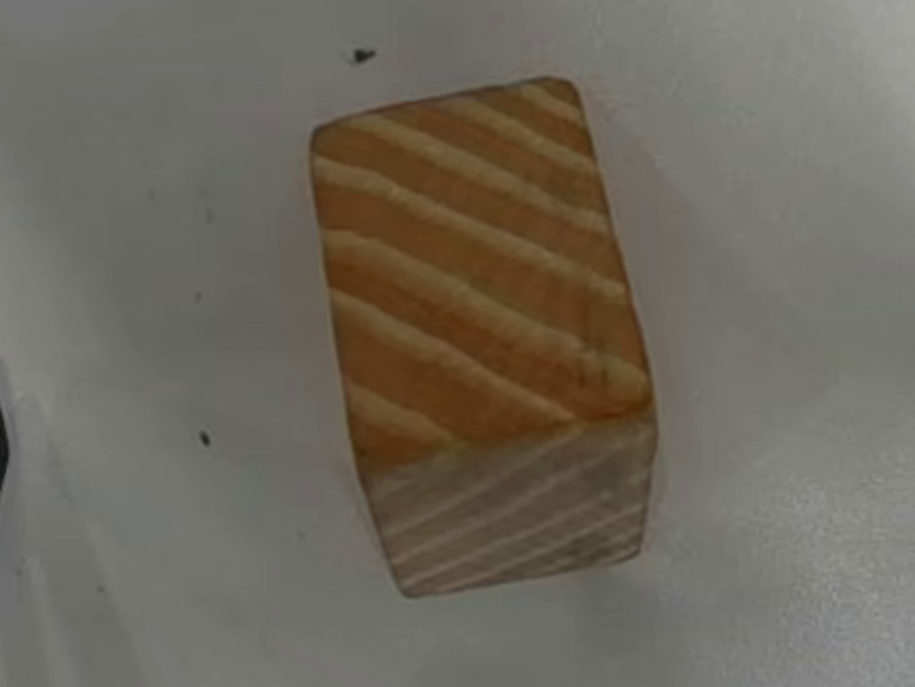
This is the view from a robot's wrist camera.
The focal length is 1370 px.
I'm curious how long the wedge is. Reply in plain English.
Maybe 0.047 m.
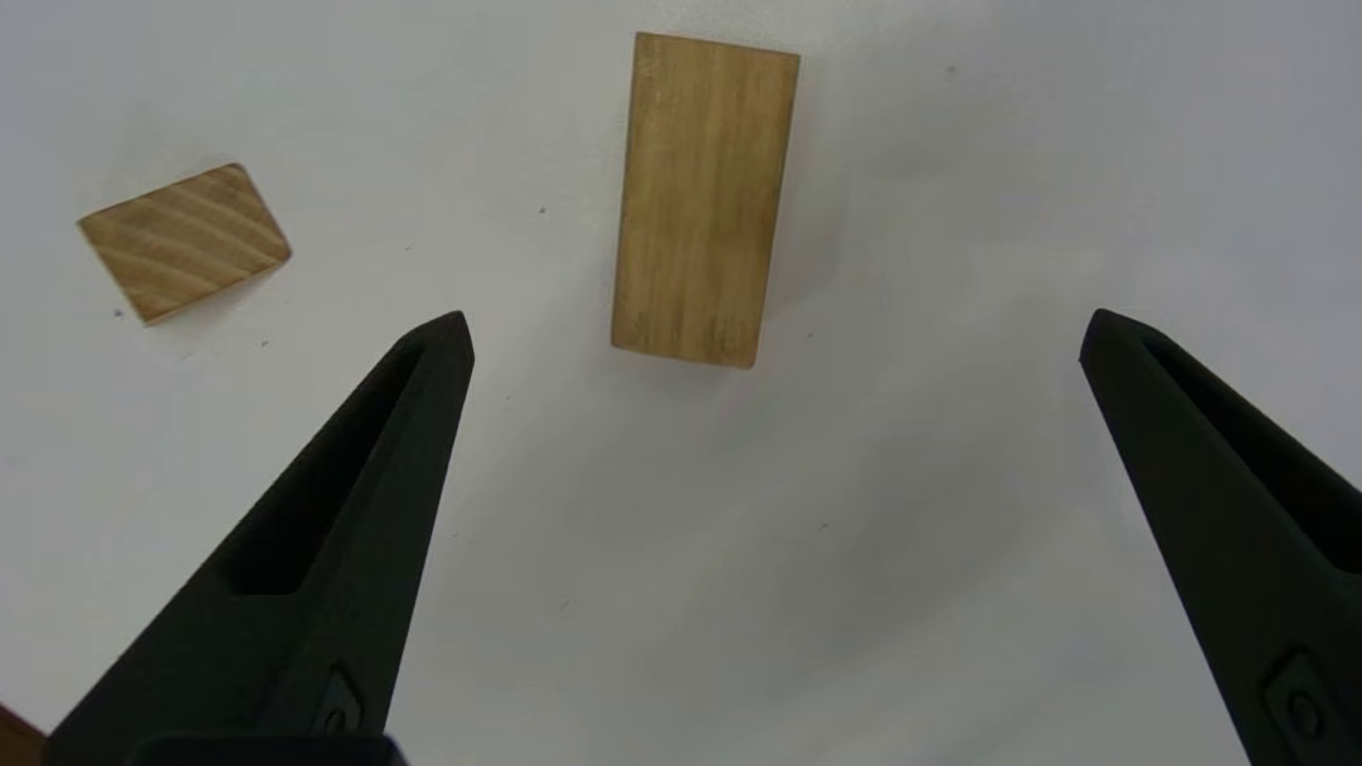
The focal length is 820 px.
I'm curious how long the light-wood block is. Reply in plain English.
Maybe 0.058 m.
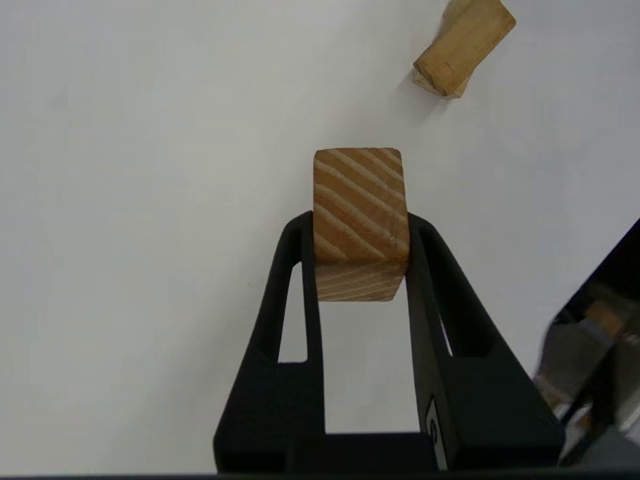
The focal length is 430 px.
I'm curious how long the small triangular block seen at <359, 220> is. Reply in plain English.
Maybe 0.045 m.
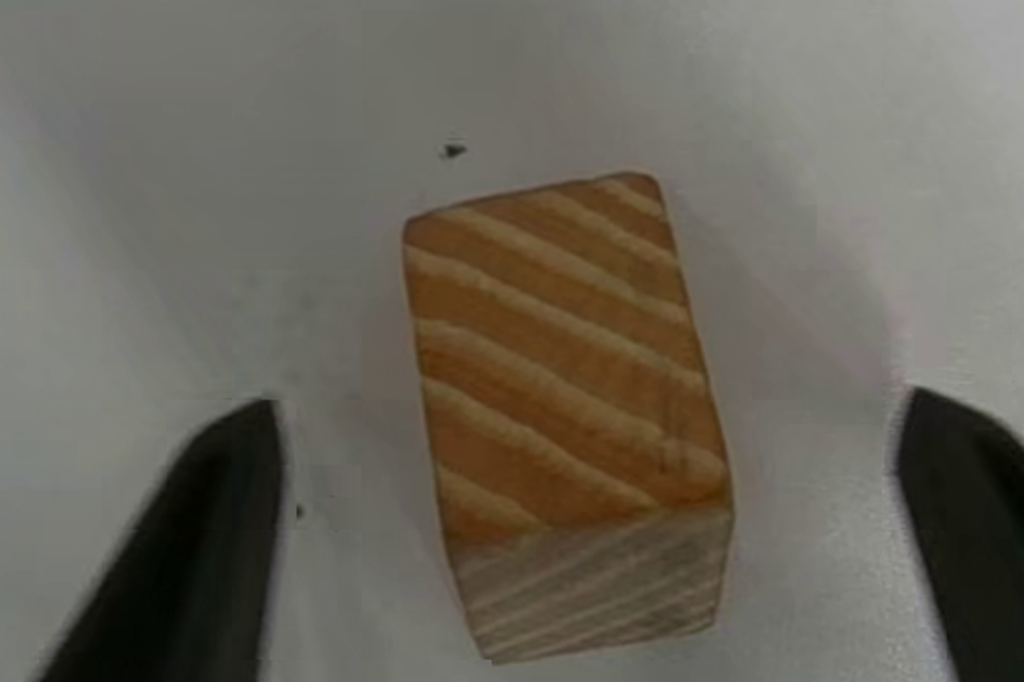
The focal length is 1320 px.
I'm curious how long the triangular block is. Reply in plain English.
Maybe 0.047 m.
